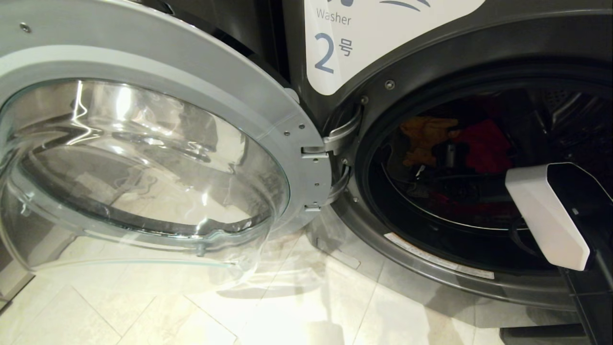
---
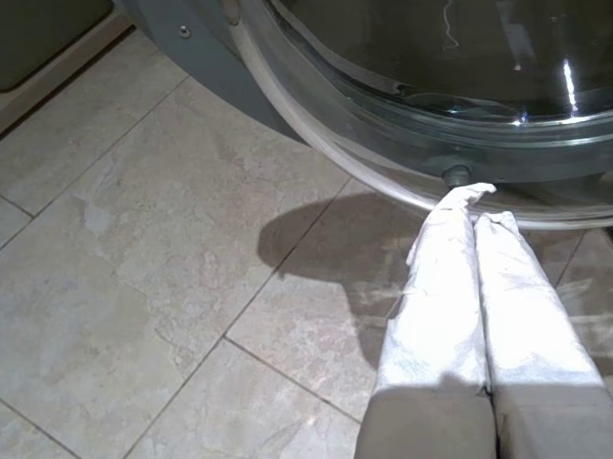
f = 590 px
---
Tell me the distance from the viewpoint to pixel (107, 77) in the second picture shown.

104.4 centimeters

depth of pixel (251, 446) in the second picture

70.8 centimeters

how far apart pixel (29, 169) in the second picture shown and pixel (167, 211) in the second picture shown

22.2 centimeters

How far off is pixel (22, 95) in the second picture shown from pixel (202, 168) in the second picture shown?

29.2 centimeters

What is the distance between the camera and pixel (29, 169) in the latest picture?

95.9 centimeters

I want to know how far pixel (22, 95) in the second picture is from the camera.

98.6 centimeters

